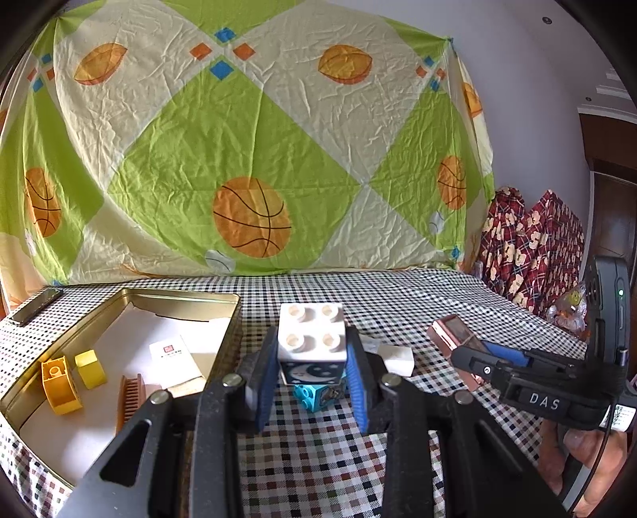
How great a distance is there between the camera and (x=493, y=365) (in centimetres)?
12.5

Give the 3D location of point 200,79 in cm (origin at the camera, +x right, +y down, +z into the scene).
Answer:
(-20.9, -36.6, 31.6)

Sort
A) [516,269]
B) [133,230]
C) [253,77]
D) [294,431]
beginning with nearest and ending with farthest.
[294,431], [253,77], [133,230], [516,269]

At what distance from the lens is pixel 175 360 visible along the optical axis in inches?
7.68

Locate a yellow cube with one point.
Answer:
[91,369]

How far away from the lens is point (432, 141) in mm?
519

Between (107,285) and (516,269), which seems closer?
(107,285)

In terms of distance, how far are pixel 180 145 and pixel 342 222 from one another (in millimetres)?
364

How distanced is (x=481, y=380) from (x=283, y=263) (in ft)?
1.387

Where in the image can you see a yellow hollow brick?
(60, 384)

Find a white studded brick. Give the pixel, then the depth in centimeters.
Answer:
(311, 332), 10.8 centimeters

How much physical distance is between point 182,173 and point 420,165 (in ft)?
1.773

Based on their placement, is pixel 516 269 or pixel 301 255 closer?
pixel 301 255

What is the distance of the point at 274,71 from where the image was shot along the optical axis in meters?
0.357

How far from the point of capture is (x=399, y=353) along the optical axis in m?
0.251

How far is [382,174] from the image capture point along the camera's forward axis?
1.652ft

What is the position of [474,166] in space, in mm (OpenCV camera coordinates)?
(533, -345, 608)

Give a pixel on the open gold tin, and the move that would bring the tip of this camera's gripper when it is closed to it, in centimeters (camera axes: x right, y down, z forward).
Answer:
[187, 297], offset (-17.0, -0.1, 17.2)

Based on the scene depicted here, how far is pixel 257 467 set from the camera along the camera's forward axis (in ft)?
0.436

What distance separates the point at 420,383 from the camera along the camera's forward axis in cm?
23.0

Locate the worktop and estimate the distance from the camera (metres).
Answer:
(319,458), 0.146 metres

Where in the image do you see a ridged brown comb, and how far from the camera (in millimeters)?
(131,399), 147 millimeters

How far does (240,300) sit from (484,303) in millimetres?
501
